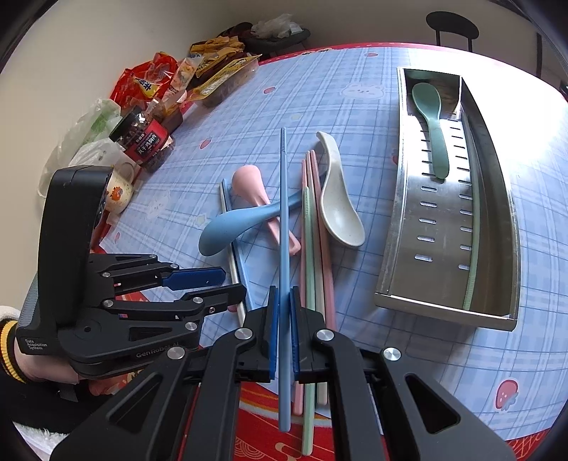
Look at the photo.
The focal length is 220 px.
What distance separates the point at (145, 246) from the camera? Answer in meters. That's 0.295 m.
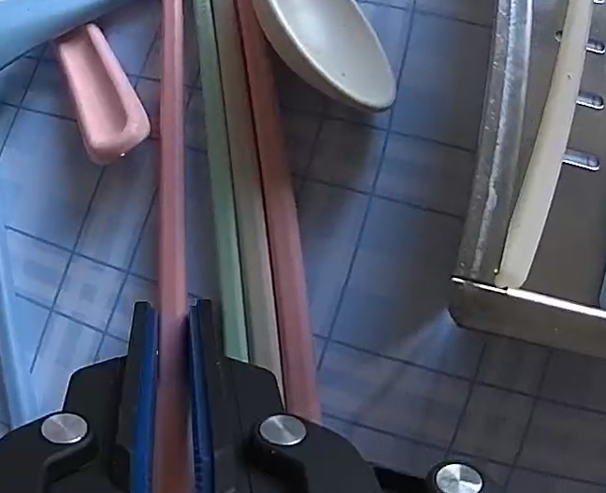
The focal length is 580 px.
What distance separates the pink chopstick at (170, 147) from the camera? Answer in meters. That's 0.129 m.
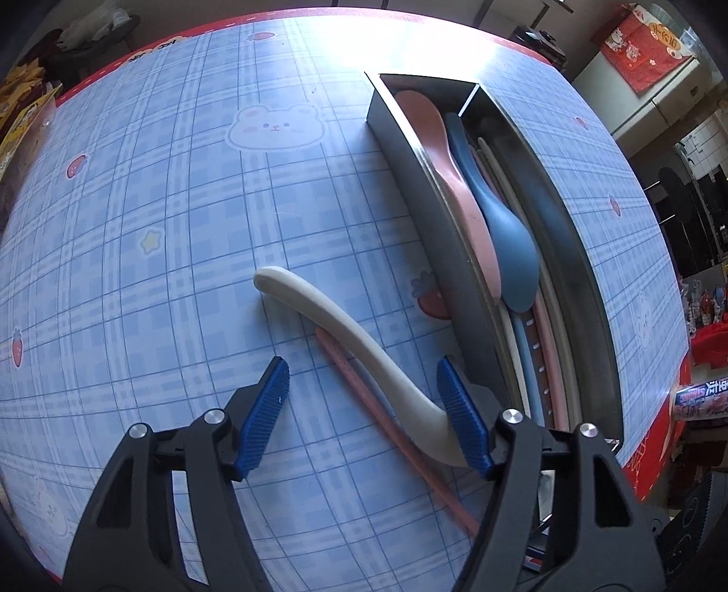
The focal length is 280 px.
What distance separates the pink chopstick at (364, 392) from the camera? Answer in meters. That's 0.119 m.
